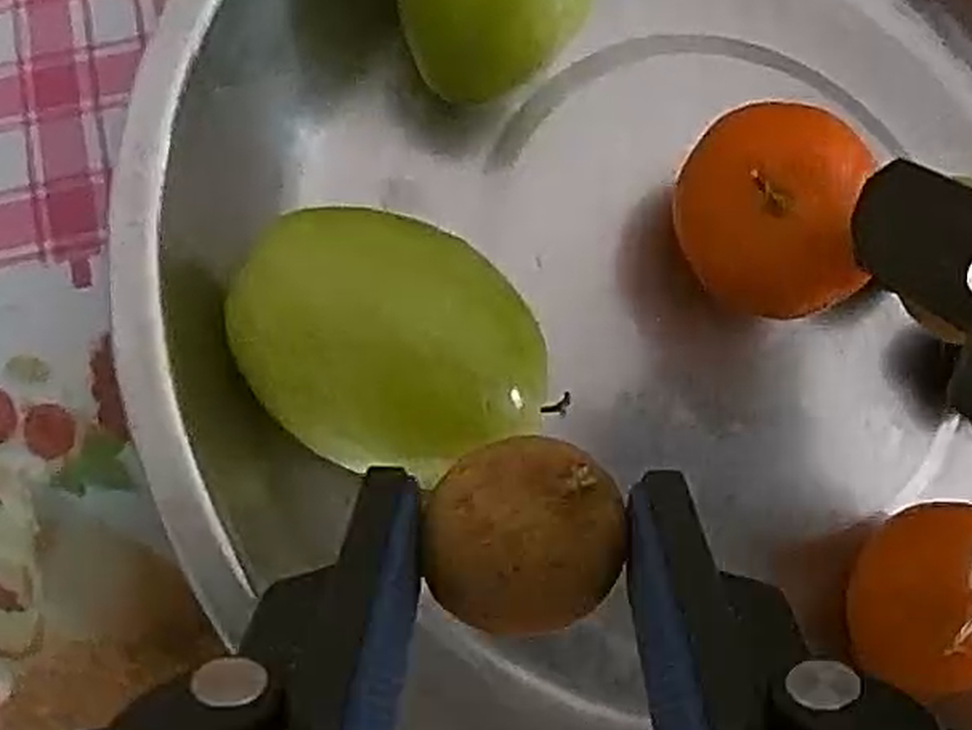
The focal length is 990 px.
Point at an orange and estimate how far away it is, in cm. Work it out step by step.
Pixel: (765, 190)
Endpoints: (765, 317), (777, 102)
Apparent size = sqrt((777 - 765)^2 + (317 - 102)^2) = 215 px
Actual size: about 3.8 cm
Distance = focal length * actual size / apparent size = 990 * 3.8 / 215 = 17.5 cm
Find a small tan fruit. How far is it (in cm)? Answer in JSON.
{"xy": [525, 523], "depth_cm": 10.6}
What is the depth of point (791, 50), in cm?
21.7
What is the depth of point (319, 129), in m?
0.178
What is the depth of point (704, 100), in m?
0.208
